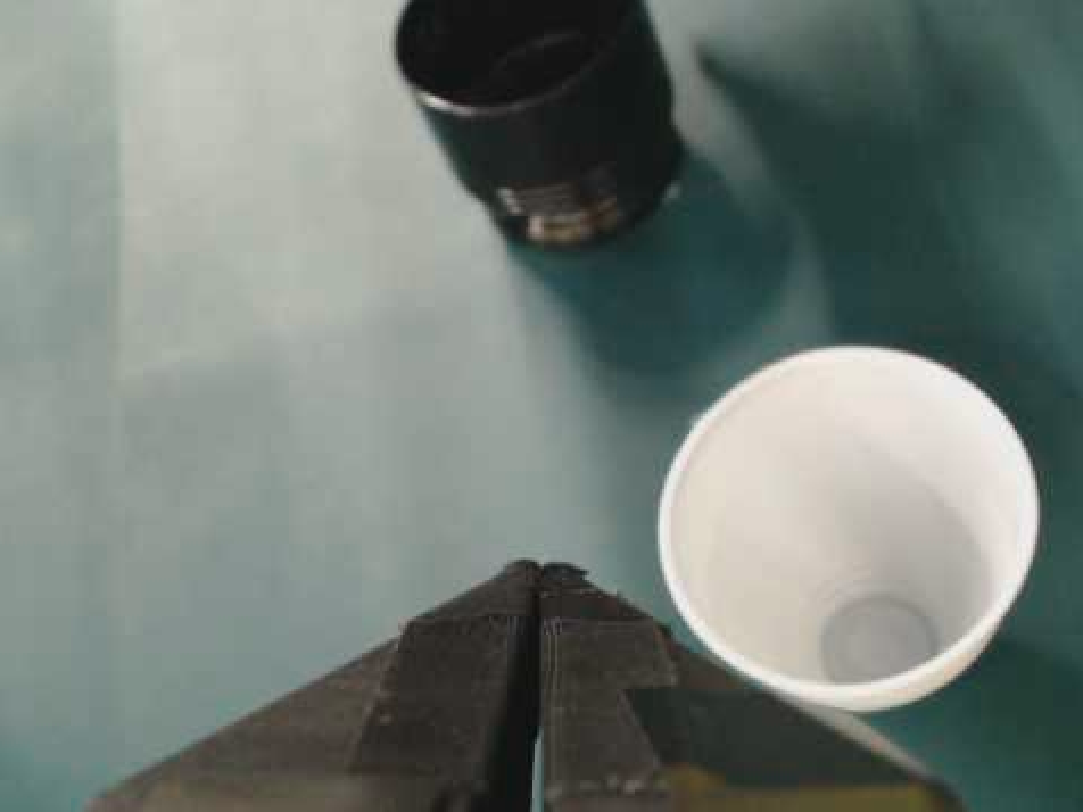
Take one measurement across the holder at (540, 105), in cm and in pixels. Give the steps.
True span ≈ 7.2 cm
Opposite edges: (426, 122), (674, 122)
Span in the image = 674 - 426 = 248 px
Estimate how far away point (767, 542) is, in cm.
34.4
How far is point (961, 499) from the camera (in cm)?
32.5
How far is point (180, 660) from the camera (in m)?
0.411
